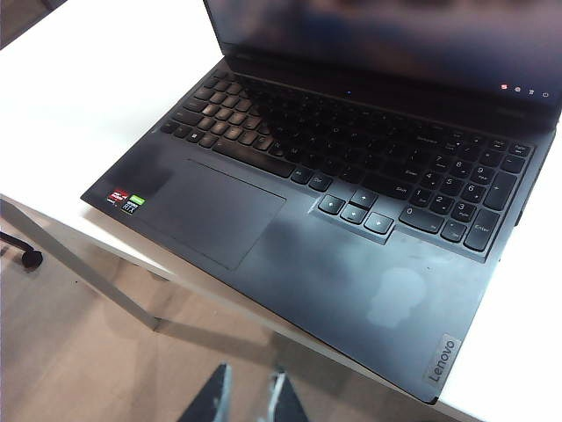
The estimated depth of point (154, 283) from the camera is 127.0 cm.
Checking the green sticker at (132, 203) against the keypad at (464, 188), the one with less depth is the keypad.
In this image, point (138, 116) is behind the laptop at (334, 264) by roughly 19.9 cm.
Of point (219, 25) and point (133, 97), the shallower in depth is point (219, 25).
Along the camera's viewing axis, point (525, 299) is 26.1 cm out.
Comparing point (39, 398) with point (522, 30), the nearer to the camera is point (522, 30).
